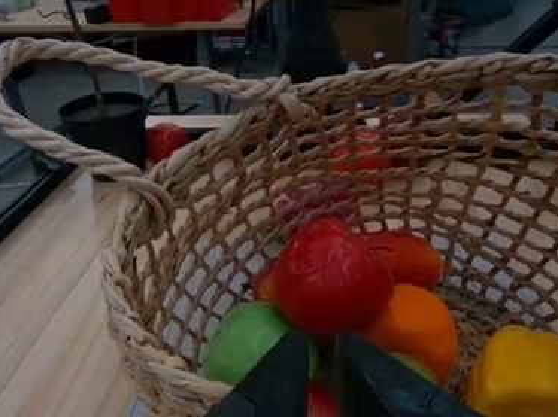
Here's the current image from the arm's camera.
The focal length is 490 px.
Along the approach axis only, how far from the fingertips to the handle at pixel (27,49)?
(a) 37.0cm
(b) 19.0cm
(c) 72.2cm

b

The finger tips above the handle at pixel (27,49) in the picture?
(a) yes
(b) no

b

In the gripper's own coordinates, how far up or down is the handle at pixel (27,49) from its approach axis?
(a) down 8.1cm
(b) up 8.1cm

b

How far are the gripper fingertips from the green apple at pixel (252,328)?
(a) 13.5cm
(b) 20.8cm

b

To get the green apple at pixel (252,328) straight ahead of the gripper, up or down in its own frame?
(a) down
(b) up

a

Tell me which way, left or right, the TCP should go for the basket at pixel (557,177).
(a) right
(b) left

a

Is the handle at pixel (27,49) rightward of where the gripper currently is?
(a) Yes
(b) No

b

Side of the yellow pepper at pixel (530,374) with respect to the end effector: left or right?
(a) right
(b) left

a

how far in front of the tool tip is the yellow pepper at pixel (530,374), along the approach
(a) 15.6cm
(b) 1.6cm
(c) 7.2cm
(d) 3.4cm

a

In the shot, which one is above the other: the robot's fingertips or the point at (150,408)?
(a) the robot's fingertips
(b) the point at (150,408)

a

